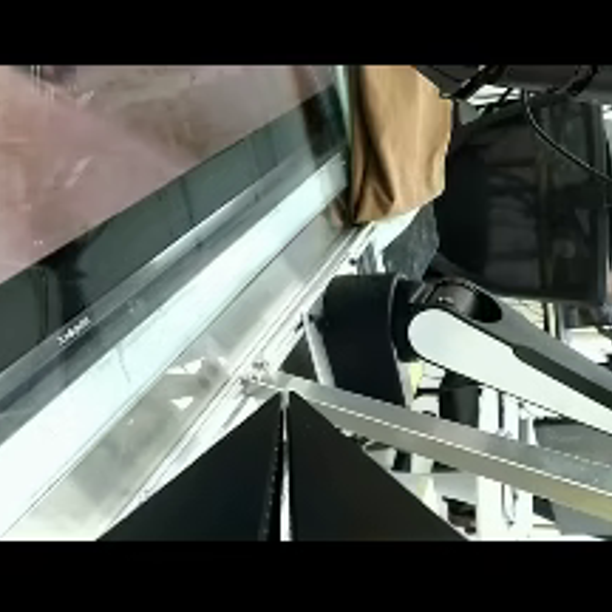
What's the depth of pixel (x=72, y=468) in this frame?
A. 26.7cm
B. 57.0cm
C. 18.2cm
D. 39.0cm
=> D
what's the real distance pixel (x=389, y=171) to pixel (x=262, y=213)
A. 24.9cm
B. 15.9cm
C. 39.1cm
D. 61.3cm
=> A
Which is the far one, pixel (x=505, y=355) or pixel (x=117, y=233)?
A. pixel (x=505, y=355)
B. pixel (x=117, y=233)
=> A
Nearer to camera: pixel (x=389, y=171), or pixel (x=262, y=213)?
A. pixel (x=262, y=213)
B. pixel (x=389, y=171)
=> A
What distance is pixel (x=131, y=171) from the camera at?
A. 67.6cm
B. 45.6cm
=> B
Tell me if pixel (x=174, y=185) is beyond 28cm from the camera.
A. No
B. Yes
=> B
how far between pixel (x=117, y=233) and pixel (x=174, y=185)
A. 14.1cm
B. 7.6cm
=> B
